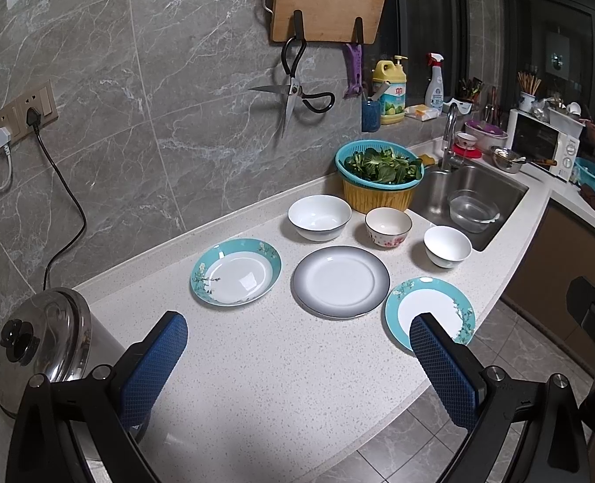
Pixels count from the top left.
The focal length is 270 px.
Estimate the distance between the camera and the spot at (190, 41). [meters] Answer in a sentence.
Answer: Looking through the camera, the spot at (190, 41) is about 0.433 metres away.
How far into the scene is the spot at (291, 448), counting from the camera? [meters] Answer in a sentence.
Answer: The spot at (291, 448) sits 0.371 metres from the camera.
Along the camera's optical axis, how much farther is the spot at (277, 43) than the spot at (331, 434)? [meters] Answer in a sentence.
Answer: The spot at (277, 43) sits deeper in the scene than the spot at (331, 434), by 0.158 metres.
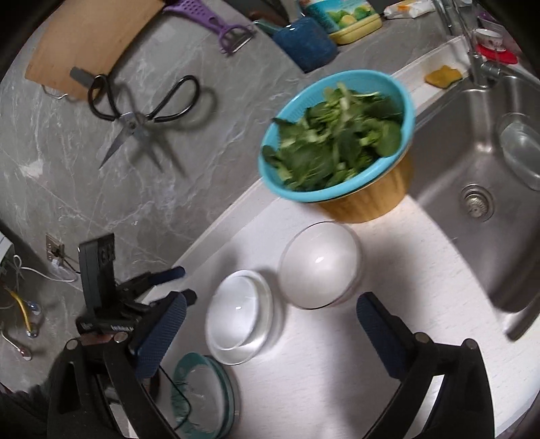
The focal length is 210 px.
Estimate the distance between the camera and the spot at (402, 297). [meters] Answer in a sentence.
Answer: Looking through the camera, the spot at (402, 297) is about 0.210 metres away.
How far into the scene is the spot at (429, 208), counting from the camera? [meters] Answer in a sentence.
Answer: The spot at (429, 208) sits 0.426 metres from the camera.
Along the camera's optical axis, how much farther is the spot at (212, 315) than the spot at (280, 133)? [meters] Answer in a sentence.
Answer: The spot at (212, 315) sits deeper in the scene than the spot at (280, 133), by 0.092 metres.
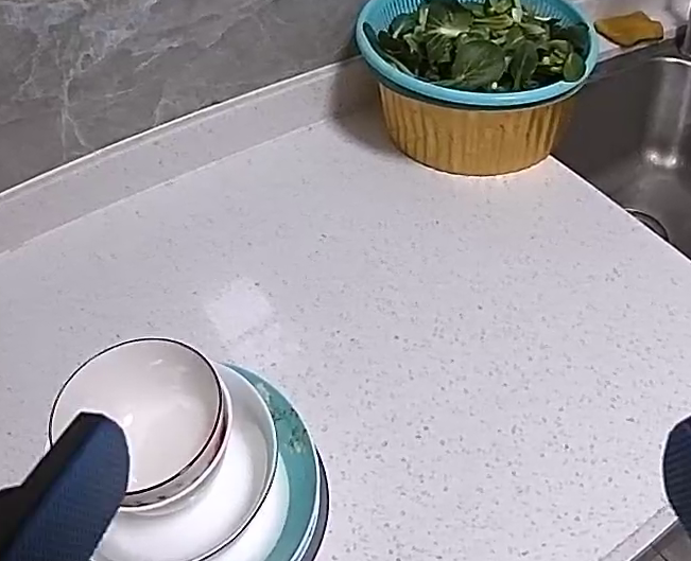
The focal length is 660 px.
Estimate the distance between the camera and the spot at (361, 512). [meters] Answer in a sentence.
Answer: Looking through the camera, the spot at (361, 512) is about 0.438 metres away.
How far into the scene is the spot at (465, 421), counting from the camera? [meters] Answer in a sentence.
Answer: The spot at (465, 421) sits 0.481 metres from the camera.
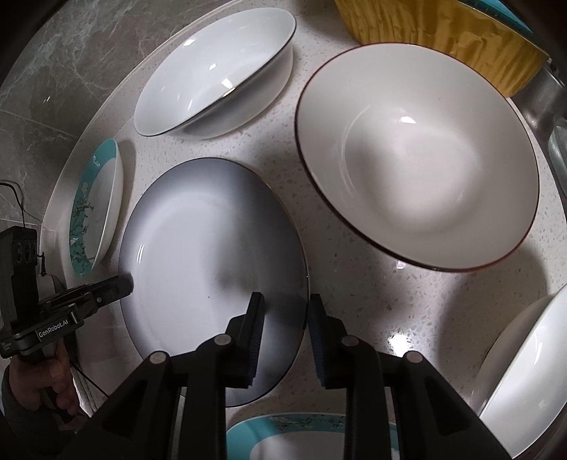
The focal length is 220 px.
Estimate the distance between the camera and the spot at (413, 356). [meters] Answer in a sentence.
Answer: Looking through the camera, the spot at (413, 356) is about 0.065 metres away.
How far into the scene is the spot at (291, 130), counting from the camera? [meters] Answer in a sentence.
Answer: The spot at (291, 130) sits 0.150 metres from the camera.
